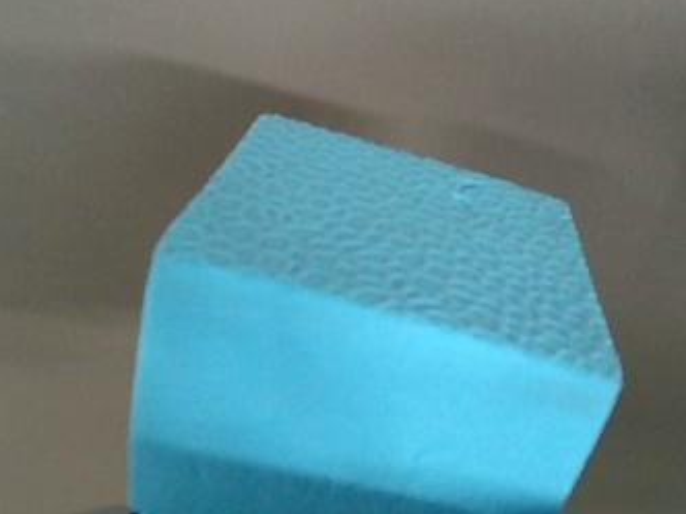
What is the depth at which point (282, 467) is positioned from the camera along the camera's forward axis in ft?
0.347

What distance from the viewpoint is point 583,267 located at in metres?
0.122

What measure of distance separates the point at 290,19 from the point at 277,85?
0.018m

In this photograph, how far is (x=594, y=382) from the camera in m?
0.096

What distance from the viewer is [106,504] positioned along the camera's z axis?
0.914ft

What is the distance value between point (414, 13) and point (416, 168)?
0.075m

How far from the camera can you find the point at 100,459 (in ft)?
0.884

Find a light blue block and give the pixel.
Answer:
(372, 413)

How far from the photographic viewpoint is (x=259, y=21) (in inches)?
7.92

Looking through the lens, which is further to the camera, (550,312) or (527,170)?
(527,170)

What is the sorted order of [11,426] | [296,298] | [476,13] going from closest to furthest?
[296,298] → [476,13] → [11,426]

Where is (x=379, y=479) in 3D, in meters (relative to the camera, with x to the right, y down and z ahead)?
(0.005, 0.028, 0.105)

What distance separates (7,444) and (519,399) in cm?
21.6

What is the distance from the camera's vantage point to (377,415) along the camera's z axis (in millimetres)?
100

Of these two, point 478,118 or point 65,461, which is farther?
point 65,461

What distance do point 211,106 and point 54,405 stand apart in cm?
11.2

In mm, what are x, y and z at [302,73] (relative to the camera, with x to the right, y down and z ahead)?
(-10, -48, 207)

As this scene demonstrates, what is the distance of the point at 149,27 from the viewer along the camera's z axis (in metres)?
0.202
